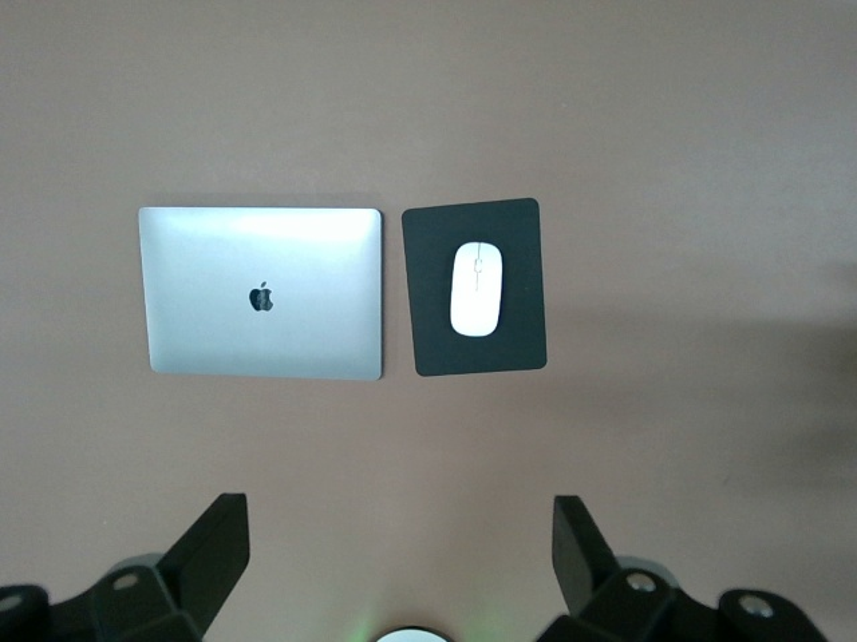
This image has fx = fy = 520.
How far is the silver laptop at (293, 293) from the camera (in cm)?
67.5
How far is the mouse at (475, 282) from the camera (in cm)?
63.1
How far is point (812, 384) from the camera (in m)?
0.631
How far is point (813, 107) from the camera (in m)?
0.579
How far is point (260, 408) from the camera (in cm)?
68.2
